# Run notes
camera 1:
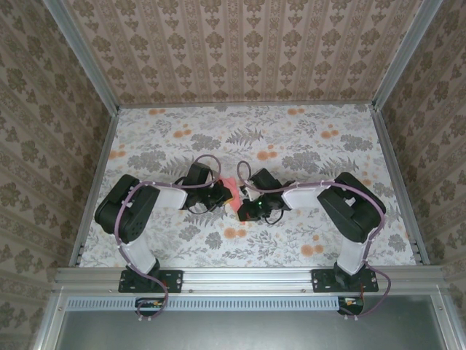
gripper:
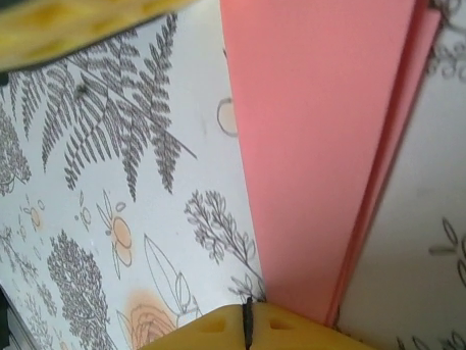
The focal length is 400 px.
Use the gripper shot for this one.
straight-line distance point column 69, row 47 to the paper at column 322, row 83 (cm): 4.9
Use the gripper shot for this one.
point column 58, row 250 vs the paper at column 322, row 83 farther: point column 58, row 250
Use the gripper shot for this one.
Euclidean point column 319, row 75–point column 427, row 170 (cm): 2.3
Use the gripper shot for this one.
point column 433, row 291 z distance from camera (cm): 6.3
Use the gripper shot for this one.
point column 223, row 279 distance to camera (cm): 10.1
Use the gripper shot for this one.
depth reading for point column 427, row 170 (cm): 6.0
